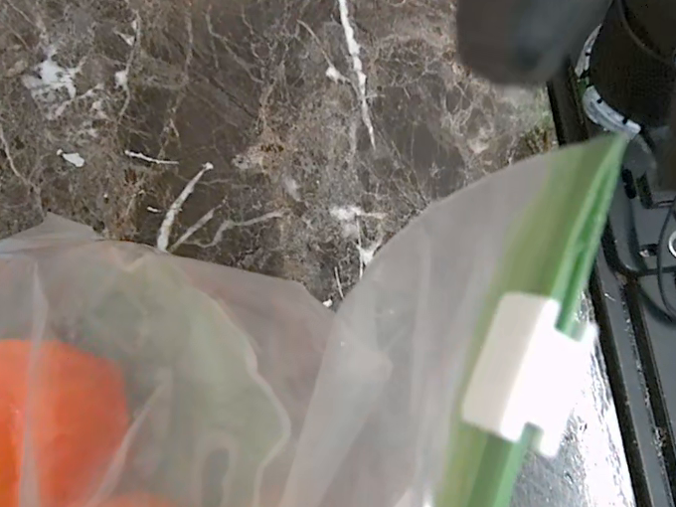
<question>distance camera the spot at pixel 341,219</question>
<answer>346 mm.</answer>
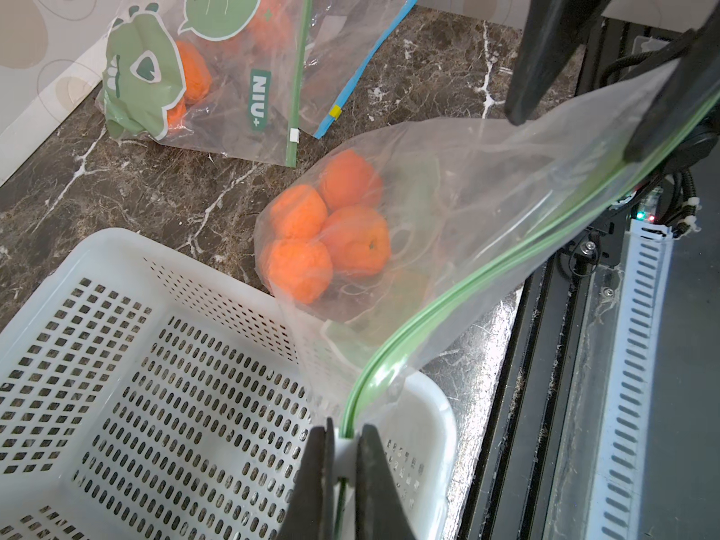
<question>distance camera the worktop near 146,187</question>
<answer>403 mm.</answer>
